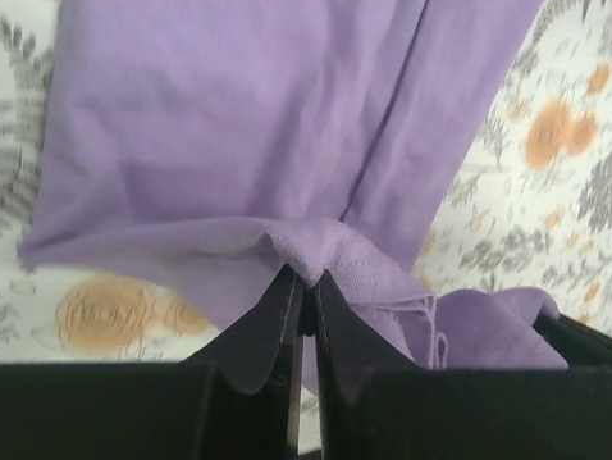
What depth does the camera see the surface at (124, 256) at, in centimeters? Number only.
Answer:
20.3
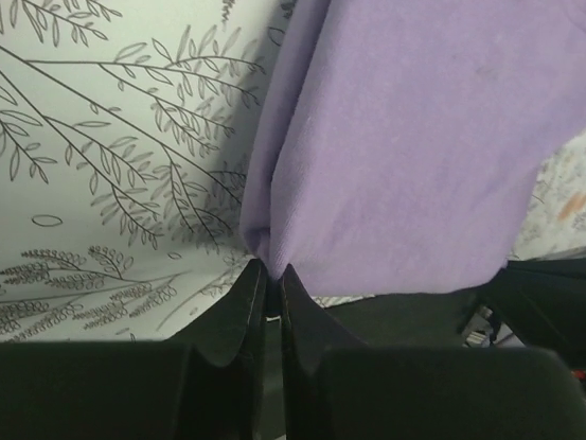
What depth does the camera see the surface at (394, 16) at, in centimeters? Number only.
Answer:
13.2
